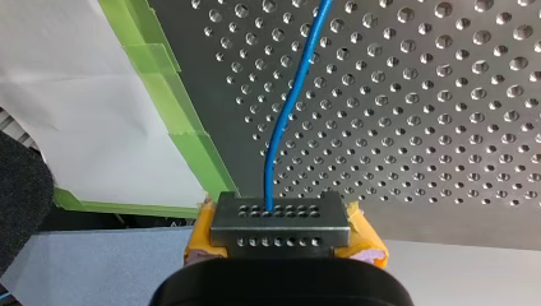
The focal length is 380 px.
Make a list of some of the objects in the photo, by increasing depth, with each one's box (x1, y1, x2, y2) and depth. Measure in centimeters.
perforated metal plate: [151, 0, 541, 249], 27.0 cm
white paper sheet: [0, 0, 204, 207], 36.7 cm
dark gray fabric: [0, 131, 54, 275], 50.5 cm

